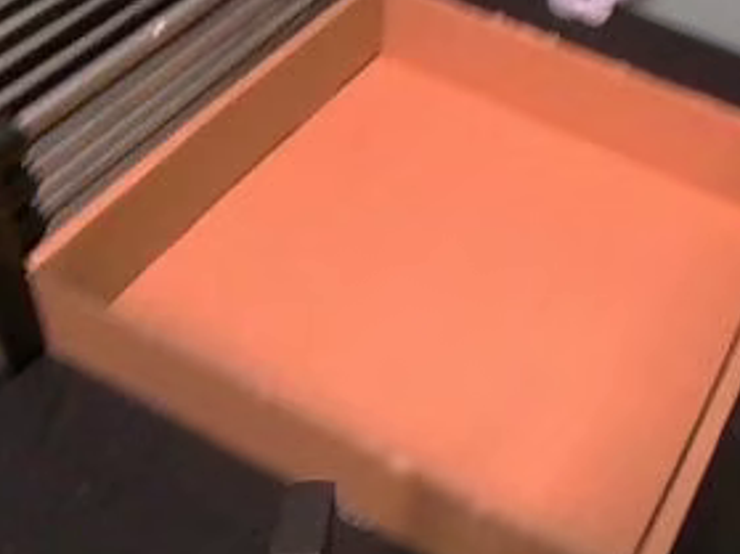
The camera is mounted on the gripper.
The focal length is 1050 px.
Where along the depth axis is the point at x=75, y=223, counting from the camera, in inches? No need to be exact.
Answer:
Measured from the camera, the point at x=75, y=223 is 13 inches away.
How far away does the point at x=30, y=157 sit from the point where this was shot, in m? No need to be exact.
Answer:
The range from the camera to the point at x=30, y=157 is 0.31 metres.
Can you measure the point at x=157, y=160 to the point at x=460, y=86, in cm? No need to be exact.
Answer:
Measured in 3D, the distance from the point at x=157, y=160 to the point at x=460, y=86 is 15 centimetres.
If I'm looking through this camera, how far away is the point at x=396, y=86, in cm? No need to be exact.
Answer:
The depth of the point at x=396, y=86 is 45 centimetres.
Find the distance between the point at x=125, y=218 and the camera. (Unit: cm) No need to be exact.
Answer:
The point at x=125, y=218 appears at a camera distance of 35 centimetres.
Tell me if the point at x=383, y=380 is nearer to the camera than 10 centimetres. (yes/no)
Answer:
no
